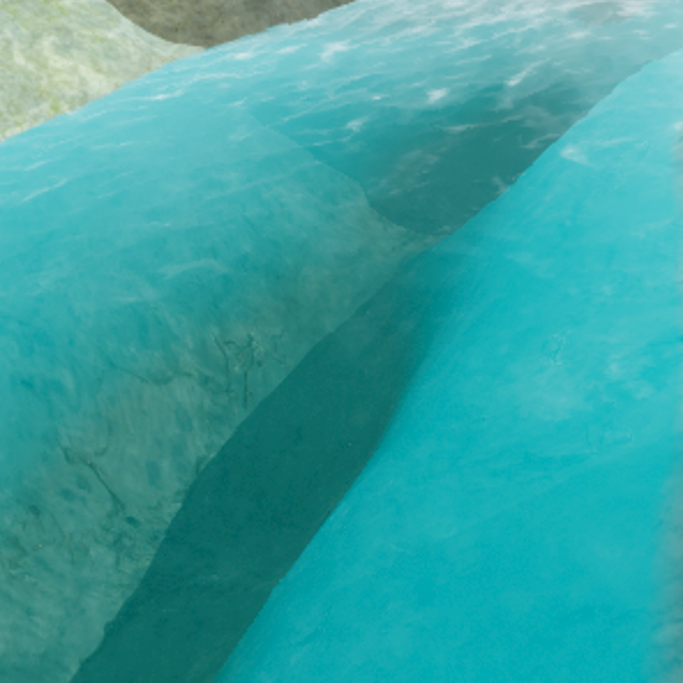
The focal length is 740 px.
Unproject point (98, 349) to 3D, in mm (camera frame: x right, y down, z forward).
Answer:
(-4876, 136, 14348)

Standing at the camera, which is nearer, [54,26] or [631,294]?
[631,294]

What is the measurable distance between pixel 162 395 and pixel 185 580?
3617 mm

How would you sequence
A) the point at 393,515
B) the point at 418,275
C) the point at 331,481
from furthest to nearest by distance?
1. the point at 418,275
2. the point at 331,481
3. the point at 393,515

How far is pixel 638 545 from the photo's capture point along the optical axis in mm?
5805

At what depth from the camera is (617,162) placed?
11190 millimetres

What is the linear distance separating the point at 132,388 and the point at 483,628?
10128mm

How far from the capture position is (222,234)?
1673 cm

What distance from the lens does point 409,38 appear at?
2461cm

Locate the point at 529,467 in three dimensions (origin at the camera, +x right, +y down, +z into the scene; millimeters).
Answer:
(1589, 1036, 7122)

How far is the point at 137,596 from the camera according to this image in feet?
41.7

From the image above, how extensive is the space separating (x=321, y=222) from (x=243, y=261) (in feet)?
9.02

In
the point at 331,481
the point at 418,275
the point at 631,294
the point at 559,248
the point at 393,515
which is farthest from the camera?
the point at 418,275

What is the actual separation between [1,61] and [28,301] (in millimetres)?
7385

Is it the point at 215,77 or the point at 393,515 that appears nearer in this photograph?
the point at 393,515

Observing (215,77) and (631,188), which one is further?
(215,77)

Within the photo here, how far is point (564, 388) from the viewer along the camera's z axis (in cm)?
770

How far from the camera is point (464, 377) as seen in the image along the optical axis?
8895mm

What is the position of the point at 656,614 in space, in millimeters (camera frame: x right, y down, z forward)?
(1897, 1634, 5316)

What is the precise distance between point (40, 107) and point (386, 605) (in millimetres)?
14552

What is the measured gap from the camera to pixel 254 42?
2087 centimetres

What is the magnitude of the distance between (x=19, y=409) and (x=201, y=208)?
6169 mm

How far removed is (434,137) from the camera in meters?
23.8
